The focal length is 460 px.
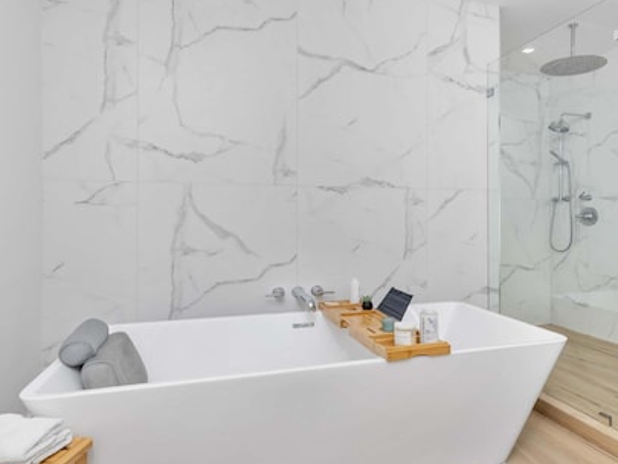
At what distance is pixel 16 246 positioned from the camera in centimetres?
228

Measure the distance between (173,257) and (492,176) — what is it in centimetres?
212

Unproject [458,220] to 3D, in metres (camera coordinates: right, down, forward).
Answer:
(1.02, -0.08, 3.03)

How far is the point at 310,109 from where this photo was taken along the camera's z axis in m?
2.77

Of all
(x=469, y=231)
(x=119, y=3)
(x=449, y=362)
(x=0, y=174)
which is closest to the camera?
(x=449, y=362)

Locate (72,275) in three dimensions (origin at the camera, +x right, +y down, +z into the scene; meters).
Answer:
(-1.24, 0.23, 2.57)

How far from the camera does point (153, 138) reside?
260cm

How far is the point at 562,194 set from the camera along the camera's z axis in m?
2.59

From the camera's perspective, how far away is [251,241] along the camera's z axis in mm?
2729

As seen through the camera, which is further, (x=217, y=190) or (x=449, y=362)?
(x=217, y=190)

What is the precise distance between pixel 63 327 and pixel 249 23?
1958 mm

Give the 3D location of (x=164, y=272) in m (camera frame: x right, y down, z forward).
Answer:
(-0.79, 0.22, 2.64)

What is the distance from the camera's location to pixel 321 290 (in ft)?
8.97

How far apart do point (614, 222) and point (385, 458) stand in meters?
1.62

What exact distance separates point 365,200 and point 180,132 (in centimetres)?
115

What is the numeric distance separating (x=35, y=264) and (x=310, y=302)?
1.42 metres

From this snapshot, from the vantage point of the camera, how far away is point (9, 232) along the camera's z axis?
2.23 metres

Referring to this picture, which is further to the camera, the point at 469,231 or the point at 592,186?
the point at 469,231

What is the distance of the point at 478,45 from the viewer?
3047mm

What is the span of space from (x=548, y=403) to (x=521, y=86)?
192cm

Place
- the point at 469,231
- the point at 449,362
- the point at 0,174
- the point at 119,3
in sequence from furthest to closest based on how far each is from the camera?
the point at 469,231, the point at 119,3, the point at 0,174, the point at 449,362

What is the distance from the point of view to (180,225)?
265 cm
